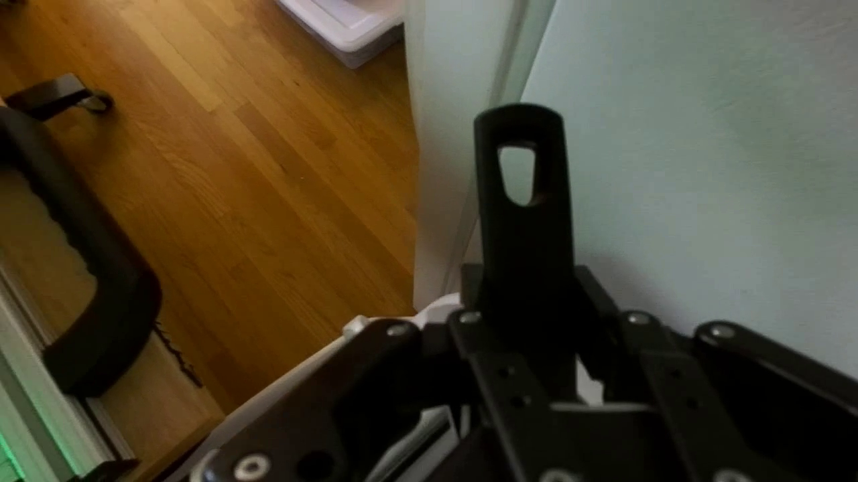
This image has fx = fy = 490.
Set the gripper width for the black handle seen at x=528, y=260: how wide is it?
1.1 inches

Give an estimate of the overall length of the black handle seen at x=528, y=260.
2.3 inches

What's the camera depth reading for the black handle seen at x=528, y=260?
5.9 inches

